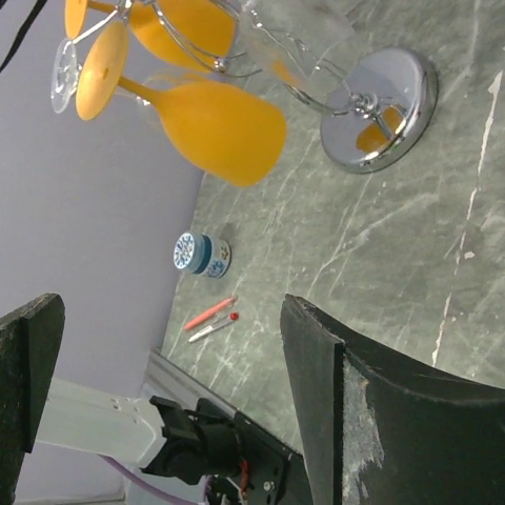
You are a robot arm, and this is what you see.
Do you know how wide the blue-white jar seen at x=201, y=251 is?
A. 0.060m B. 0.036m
A
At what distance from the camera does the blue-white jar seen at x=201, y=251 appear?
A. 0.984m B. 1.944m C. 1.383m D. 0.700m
D
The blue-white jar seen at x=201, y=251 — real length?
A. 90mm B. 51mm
A
